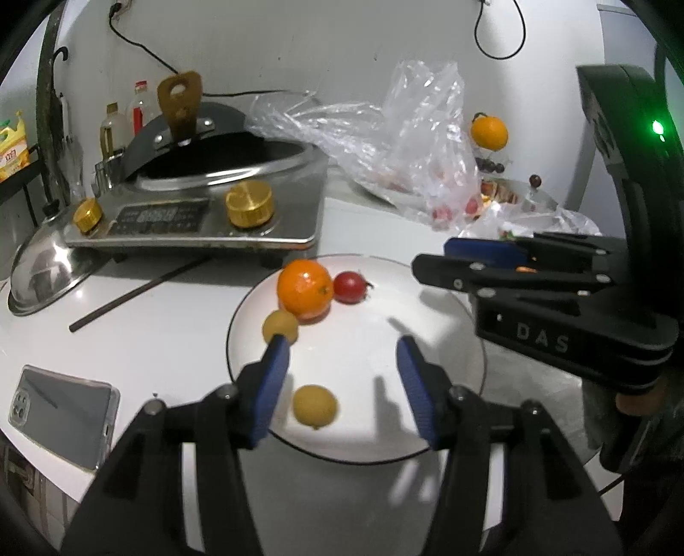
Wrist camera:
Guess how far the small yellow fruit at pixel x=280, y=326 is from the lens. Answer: The small yellow fruit at pixel x=280, y=326 is at a depth of 0.171 m.
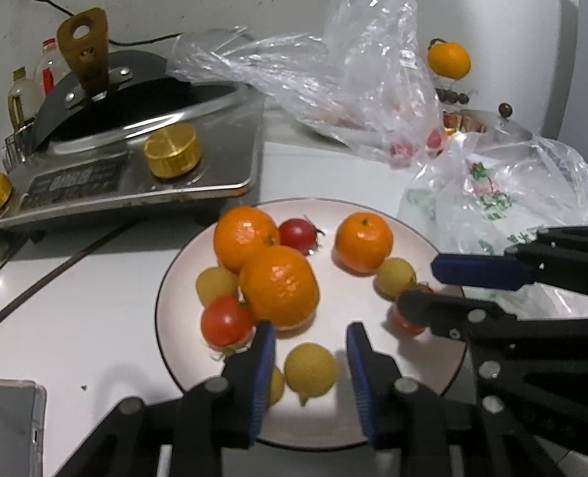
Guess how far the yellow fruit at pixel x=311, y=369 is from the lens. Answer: The yellow fruit at pixel x=311, y=369 is at a depth of 0.119 m.
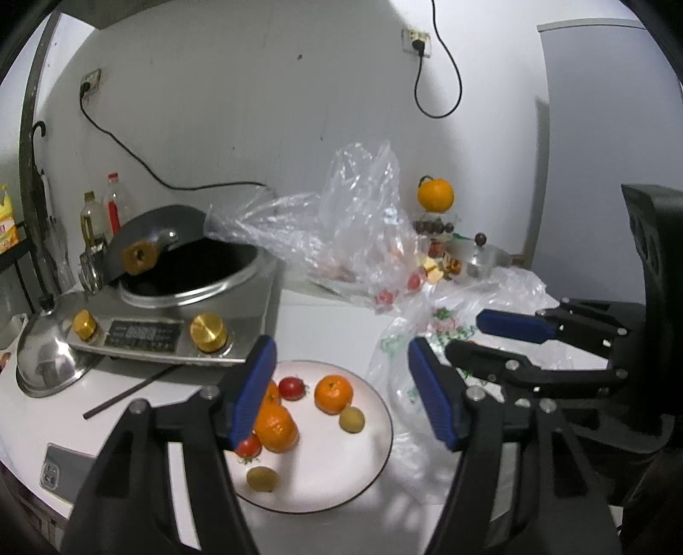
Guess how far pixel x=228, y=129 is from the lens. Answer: Pixel x=228, y=129 is at a depth of 0.542 m.
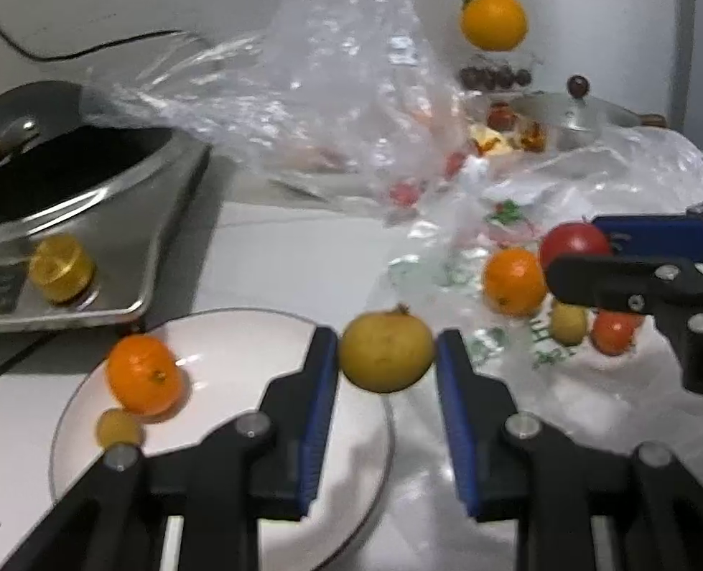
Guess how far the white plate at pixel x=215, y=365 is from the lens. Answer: The white plate at pixel x=215, y=365 is at a depth of 0.255 m.
